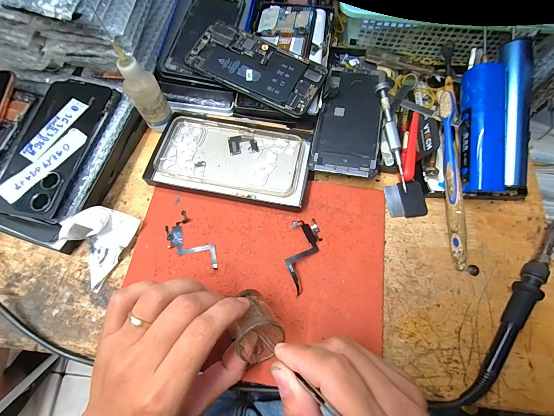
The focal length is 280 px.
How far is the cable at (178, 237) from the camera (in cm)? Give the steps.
Edge pixels: (176, 222), (216, 269)
Actual span ≈ 6.4 cm
Span in the image = √((216 − 176)² + (269 − 222)²) = 62 px
Distance from the camera = focal length × actual span ÷ span in the image = 280 × 6.4 ÷ 62 = 28.9 cm
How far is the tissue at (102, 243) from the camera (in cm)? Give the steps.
Edge pixels: (137, 218), (92, 290)
Actual span ≈ 8.6 cm
Span in the image = √((137 − 92)² + (290 − 218)²) = 85 px
Distance from the camera = focal length × actual span ÷ span in the image = 280 × 8.6 ÷ 85 = 28.3 cm
